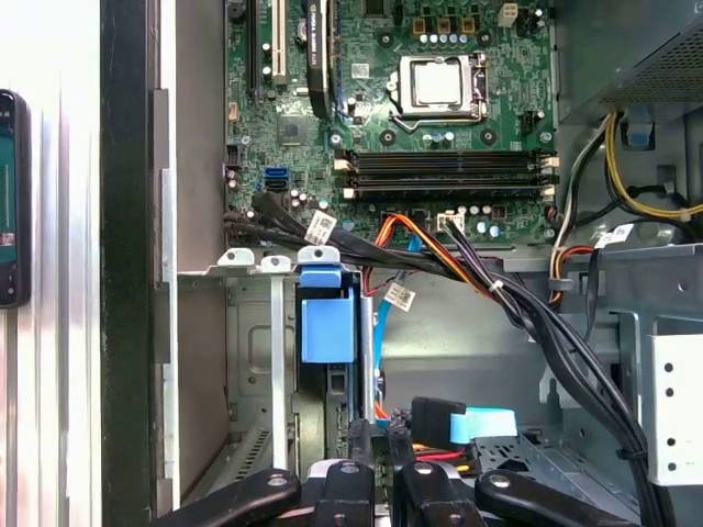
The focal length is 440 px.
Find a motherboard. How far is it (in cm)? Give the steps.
Pixel: (375, 109)
Edges: (227, 122), (553, 122)
Apparent size = 553 − 227 = 326 px
Real size ≈ 24.3 cm
Depth = focal length × real size ÷ apparent size = 440 × 24.3 ÷ 326 = 32.8 cm
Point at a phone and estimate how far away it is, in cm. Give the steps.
Pixel: (15, 148)
Edges: (15, 93), (15, 306)
Apparent size = 306 − 93 = 213 px
Real size ≈ 16.3 cm
Depth = focal length × real size ÷ apparent size = 440 × 16.3 ÷ 213 = 33.7 cm
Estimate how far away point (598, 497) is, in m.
0.233
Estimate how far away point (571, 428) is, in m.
0.310
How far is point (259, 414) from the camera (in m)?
0.328
